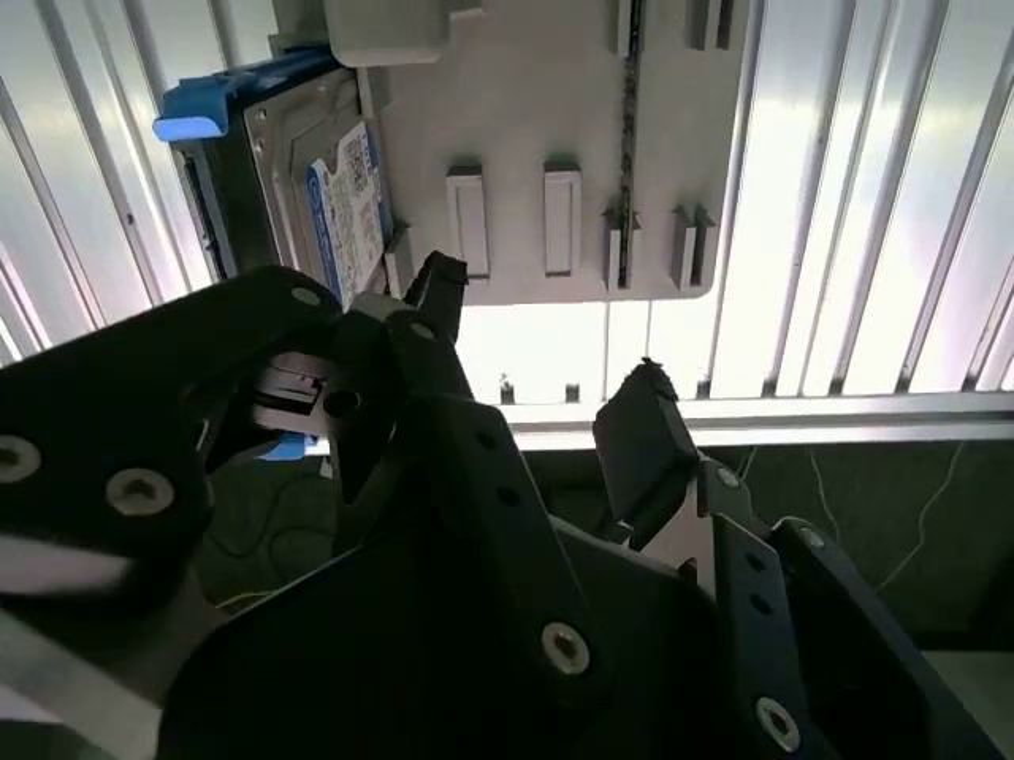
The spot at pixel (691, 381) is 0 mm above the tabletop.
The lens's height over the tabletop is 323 mm.
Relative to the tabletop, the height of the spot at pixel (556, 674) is 287 mm.
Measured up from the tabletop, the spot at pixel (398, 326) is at 225 mm.
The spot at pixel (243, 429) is 247 mm above the tabletop.
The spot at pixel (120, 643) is 288 mm above the tabletop.
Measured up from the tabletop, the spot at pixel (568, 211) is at 15 mm.
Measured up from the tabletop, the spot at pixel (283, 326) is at 241 mm.
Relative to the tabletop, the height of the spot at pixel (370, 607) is 279 mm.
